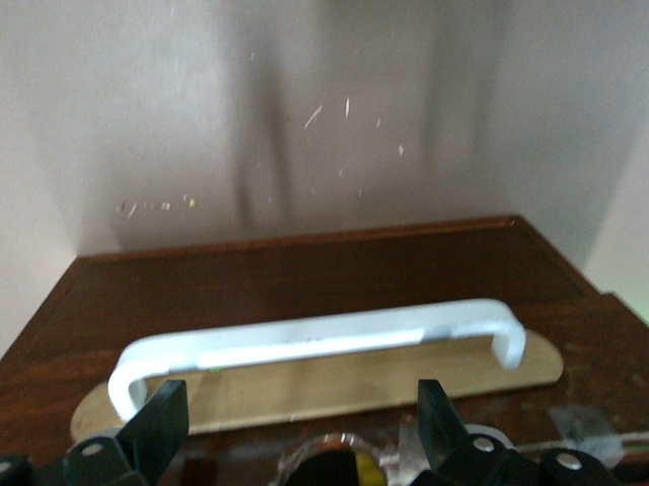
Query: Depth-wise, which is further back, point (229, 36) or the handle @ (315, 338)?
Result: Point (229, 36) is further.
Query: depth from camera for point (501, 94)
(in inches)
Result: 10.2 in, roughly.
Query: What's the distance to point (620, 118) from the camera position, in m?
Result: That's 0.276 m.
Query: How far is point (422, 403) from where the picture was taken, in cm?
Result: Depth: 14.2 cm.
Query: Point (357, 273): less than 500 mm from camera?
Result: yep
